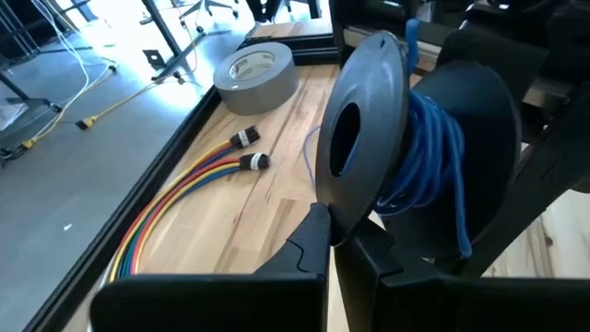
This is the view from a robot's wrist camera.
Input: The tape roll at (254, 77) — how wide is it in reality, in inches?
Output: 5.0 inches.
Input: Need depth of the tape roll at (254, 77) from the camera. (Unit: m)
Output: 0.466 meters.
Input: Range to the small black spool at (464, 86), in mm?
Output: 102 millimeters.
